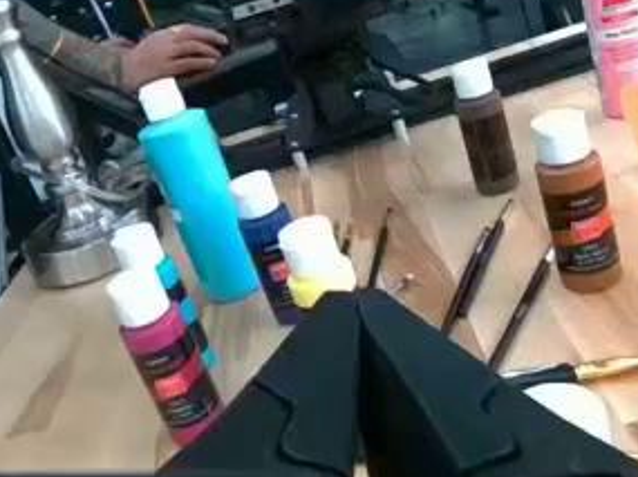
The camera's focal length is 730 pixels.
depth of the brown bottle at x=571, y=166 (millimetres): 377
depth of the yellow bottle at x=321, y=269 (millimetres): 355
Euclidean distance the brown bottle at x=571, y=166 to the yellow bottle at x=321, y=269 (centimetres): 14.2
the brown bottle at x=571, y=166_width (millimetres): 32
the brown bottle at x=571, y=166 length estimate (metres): 0.103
